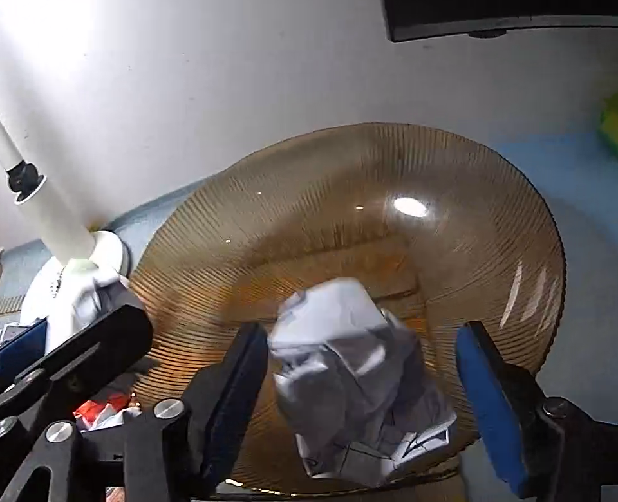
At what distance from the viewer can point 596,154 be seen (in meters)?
0.31

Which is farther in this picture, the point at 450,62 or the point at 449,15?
the point at 450,62

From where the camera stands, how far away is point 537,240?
0.626ft

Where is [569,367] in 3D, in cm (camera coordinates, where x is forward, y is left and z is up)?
(19.9, -15.8, -7.5)

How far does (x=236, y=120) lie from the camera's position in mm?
356

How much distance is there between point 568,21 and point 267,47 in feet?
0.78

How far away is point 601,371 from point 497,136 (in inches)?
10.12

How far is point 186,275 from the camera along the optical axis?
0.29m

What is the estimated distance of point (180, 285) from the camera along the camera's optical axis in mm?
283

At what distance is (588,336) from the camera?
20.7 cm

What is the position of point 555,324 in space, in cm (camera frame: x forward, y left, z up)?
(14.7, -10.6, -3.4)

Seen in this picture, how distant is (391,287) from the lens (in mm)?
277

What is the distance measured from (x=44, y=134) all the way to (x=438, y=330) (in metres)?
0.43

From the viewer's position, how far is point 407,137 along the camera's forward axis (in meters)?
0.28

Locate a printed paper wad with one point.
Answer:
(361, 390)

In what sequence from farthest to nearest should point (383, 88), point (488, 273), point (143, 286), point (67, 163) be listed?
point (67, 163) → point (383, 88) → point (143, 286) → point (488, 273)

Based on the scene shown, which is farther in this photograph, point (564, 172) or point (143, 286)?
point (564, 172)

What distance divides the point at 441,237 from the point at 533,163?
0.16 m
